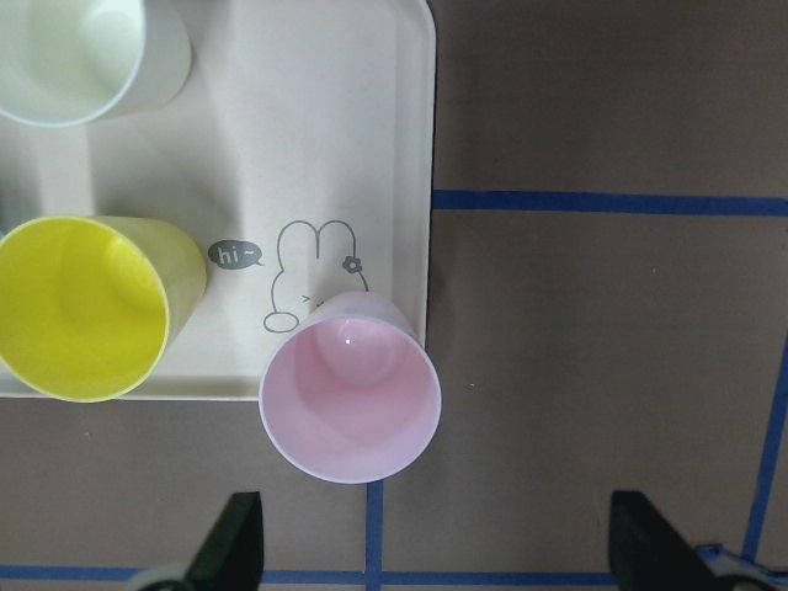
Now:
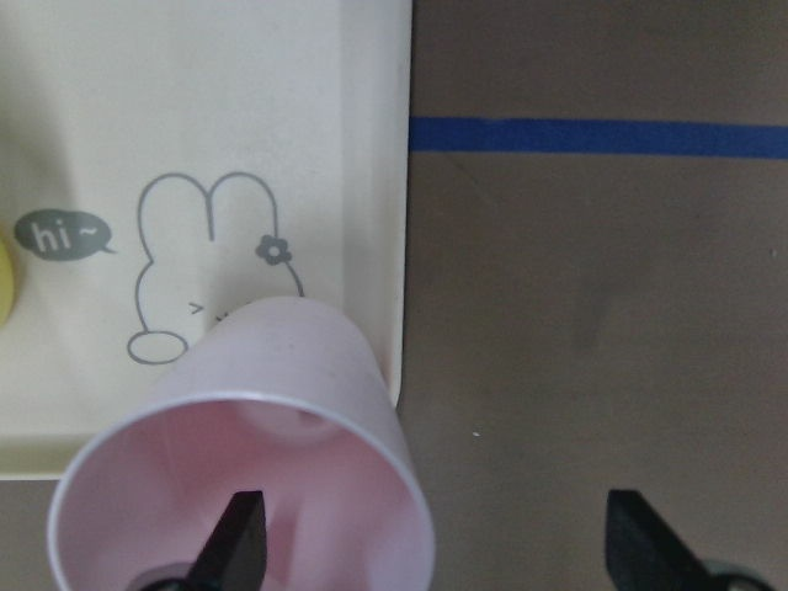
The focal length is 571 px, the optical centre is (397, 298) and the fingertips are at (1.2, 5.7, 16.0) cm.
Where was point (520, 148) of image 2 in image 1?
[495, 207]
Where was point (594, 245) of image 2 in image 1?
[540, 264]
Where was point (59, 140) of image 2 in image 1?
[239, 201]
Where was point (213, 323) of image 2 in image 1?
[314, 308]
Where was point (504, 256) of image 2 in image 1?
[486, 271]
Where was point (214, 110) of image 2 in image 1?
[324, 186]
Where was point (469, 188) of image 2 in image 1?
[465, 231]
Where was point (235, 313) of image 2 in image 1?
[328, 301]
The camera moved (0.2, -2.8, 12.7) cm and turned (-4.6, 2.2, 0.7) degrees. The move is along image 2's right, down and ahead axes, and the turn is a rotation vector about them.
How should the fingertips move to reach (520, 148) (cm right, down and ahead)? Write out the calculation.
In image 1: (495, 207)
Lens distortion: small
Corrected for the turn = (495, 207) rotated by (4.6, -2.2, -0.7) degrees = (473, 159)
Disparity in x = 473 - 520 = -47 px
Pixels from centre = 473 - 397 = 76 px
Depth = (focal length * move right - pixels from centre * move ahead) / disparity = (571 * 0.2 - 76 * 12.7) / (-47) = (114.2 - 965.2) / (-47) = -851 / (-47) = 18.1 cm
Right of the camera = (x - centre x) * depth / focal length = (520 - 397) * 18.1 / 571 = 3.9 cm
Down from the camera = (y - centre y) * depth / focal length = (148 - 298) * 18.1 / 571 = -4.8 cm
From the fingertips = (right, down, depth) - fingertips = (3.9, -4.8, 18.1) - (1.2, 5.7, 16.0) = (2.7, -10.5, 2.1) cm
Between the fingers? no
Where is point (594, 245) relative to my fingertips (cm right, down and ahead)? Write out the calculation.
In image 1: (540, 264)
Lens distortion: small
Corrected for the turn = (540, 264) rotated by (4.6, -2.2, -0.7) degrees = (517, 217)
Disparity in x = 517 - 594 = -77 px
Pixels from centre = 517 - 397 = 120 px
Depth = (focal length * move right - pixels from centre * move ahead) / disparity = (571 * 0.2 - 120 * 12.7) / (-77) = (114.2 - 1524) / (-77) = -1409.8 / (-77) = 18.3 cm
Right of the camera = (x - centre x) * depth / focal length = (594 - 397) * 18.3 / 571 = 6.3 cm
Down from the camera = (y - centre y) * depth / focal length = (245 - 298) * 18.3 / 571 = -1.7 cm
From the fingertips = (right, down, depth) - fingertips = (6.3, -1.7, 18.3) - (1.2, 5.7, 16.0) = (5.1, -7.4, 2.3) cm
Between the fingers? no
